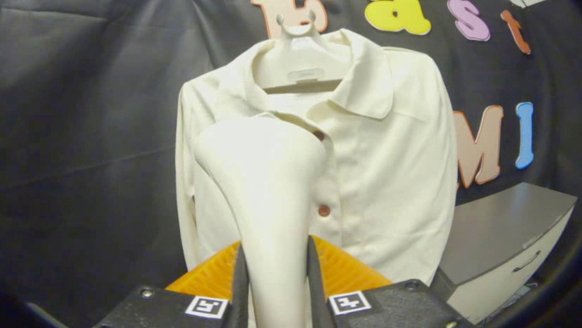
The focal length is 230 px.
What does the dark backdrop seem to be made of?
It seems to be made of black fabric, with some creases showing.
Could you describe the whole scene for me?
A cream button-up shirt with a collar hangs on a white hanger in front of a black cloth backdrop, with a gripper reaching toward it and holding a smooth white device. Colourful letters are fixed to the backdrop at the top and right. A grey and white cabinet with a drawer handle stands at the lower right.
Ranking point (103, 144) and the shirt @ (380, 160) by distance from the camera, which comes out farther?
point (103, 144)
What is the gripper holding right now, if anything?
It is holding a smooth white object with a wide, rounded top that looks like a handheld garment steamer.
